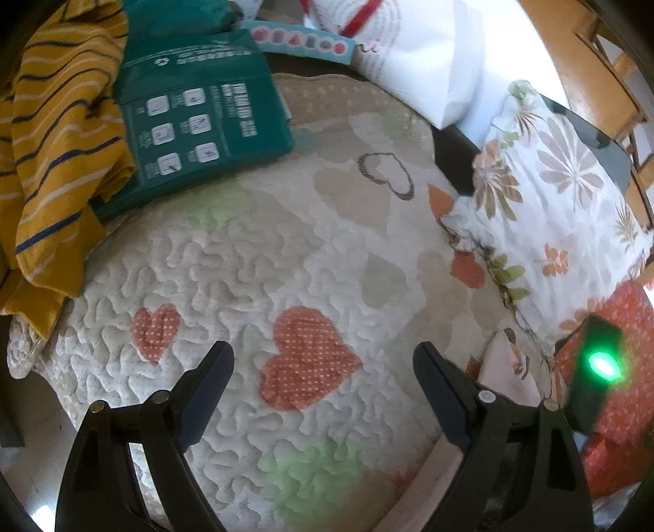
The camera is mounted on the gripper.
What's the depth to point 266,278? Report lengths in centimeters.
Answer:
21.7 centimeters
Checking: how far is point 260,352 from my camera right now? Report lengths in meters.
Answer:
0.190 meters
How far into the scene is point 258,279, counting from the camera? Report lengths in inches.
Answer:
8.4 inches
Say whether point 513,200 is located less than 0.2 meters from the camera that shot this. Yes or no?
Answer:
no
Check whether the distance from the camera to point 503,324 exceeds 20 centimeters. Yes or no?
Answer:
yes
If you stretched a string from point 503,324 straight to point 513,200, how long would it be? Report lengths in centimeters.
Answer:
22.3 centimeters
